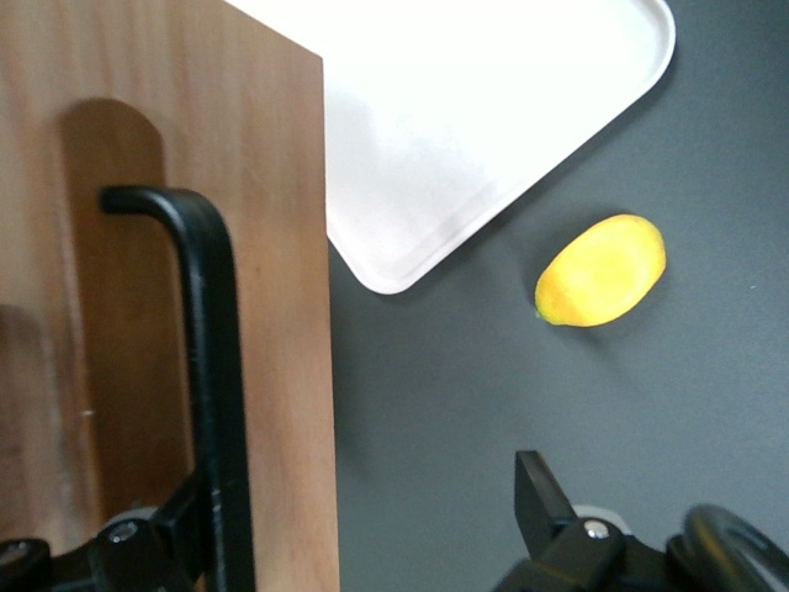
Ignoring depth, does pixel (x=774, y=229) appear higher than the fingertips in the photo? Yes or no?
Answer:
Yes.
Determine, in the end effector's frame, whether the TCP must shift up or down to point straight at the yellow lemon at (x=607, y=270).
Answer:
Move up.
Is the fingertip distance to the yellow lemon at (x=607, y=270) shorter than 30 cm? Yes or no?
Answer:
yes
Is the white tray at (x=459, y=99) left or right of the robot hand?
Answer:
Going by the photo, right.
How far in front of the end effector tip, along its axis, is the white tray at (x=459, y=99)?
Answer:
Around 20.6 cm forward.
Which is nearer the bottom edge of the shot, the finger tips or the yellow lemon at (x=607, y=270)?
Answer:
The finger tips are closer to the bottom edge than the yellow lemon at (x=607, y=270).
